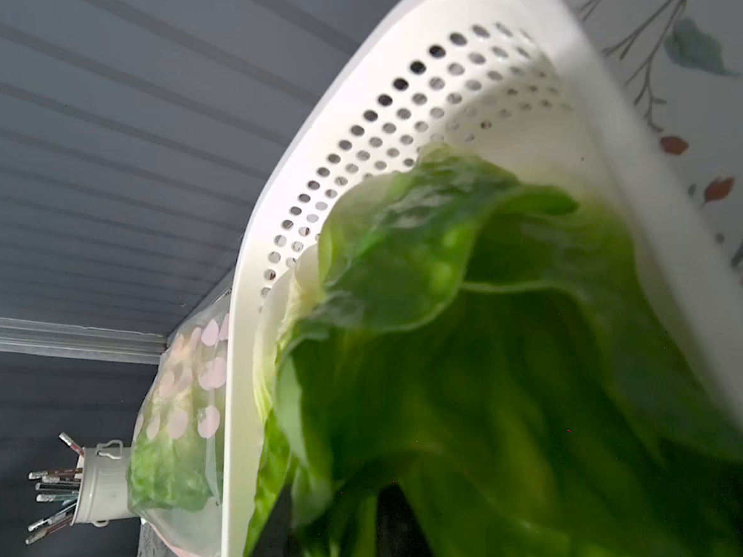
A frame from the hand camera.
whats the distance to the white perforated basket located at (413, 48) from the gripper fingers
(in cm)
16.2 centimetres.
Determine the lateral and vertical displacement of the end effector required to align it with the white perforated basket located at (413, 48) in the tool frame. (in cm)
2.8 centimetres to the right / 8.3 centimetres up.
